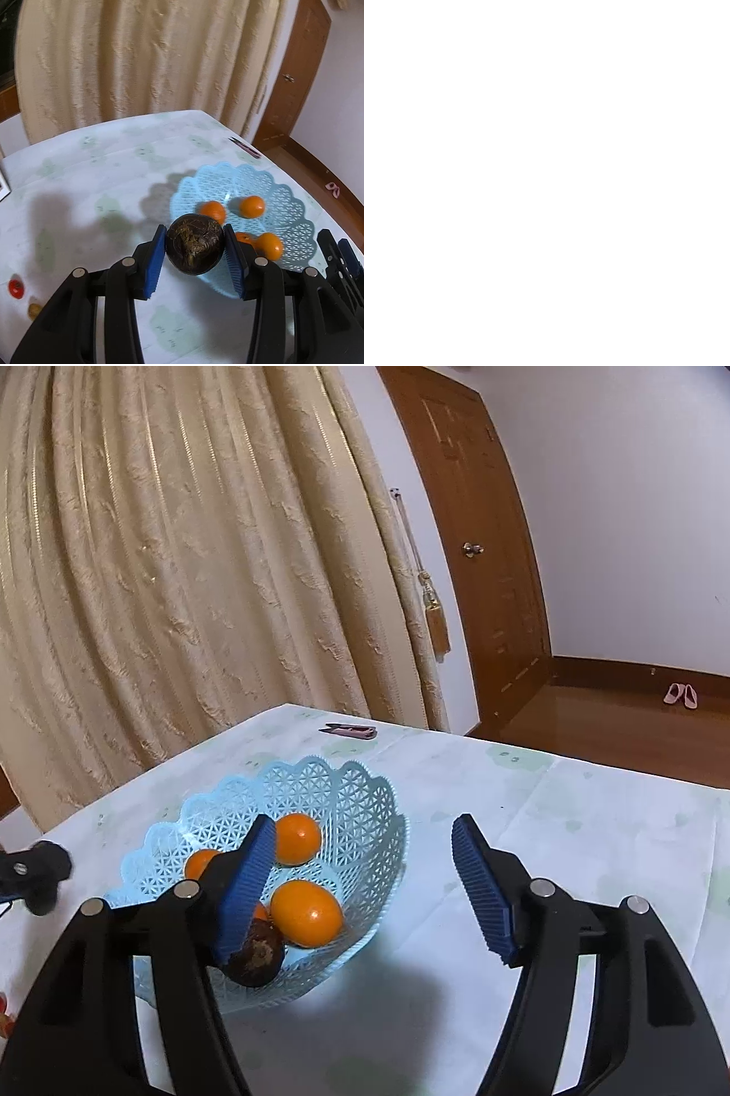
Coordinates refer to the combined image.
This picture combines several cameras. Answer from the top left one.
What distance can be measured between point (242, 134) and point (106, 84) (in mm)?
844

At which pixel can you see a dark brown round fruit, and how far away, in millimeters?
[194, 244], 94 millimeters

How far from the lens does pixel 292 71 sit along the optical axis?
3.667 ft

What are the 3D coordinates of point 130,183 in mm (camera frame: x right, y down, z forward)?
(-89, 2, 291)

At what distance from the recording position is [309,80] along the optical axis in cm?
138.3

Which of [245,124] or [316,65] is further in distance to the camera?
[316,65]

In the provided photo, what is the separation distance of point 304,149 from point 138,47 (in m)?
2.356

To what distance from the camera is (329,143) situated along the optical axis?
5.182 feet

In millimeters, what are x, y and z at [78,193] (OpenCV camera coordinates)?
(-179, 19, 256)

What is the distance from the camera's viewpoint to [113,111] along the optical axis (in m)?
0.542

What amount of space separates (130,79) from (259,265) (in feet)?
2.333

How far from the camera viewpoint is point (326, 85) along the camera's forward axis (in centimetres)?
132.0

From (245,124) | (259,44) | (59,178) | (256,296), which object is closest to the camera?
(256,296)

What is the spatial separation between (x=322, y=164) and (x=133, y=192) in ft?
8.105

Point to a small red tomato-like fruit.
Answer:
(16, 288)

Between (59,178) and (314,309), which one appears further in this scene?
(59,178)

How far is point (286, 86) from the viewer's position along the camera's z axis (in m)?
1.226

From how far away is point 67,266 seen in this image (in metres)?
0.172

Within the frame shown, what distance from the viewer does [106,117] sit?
1.944ft
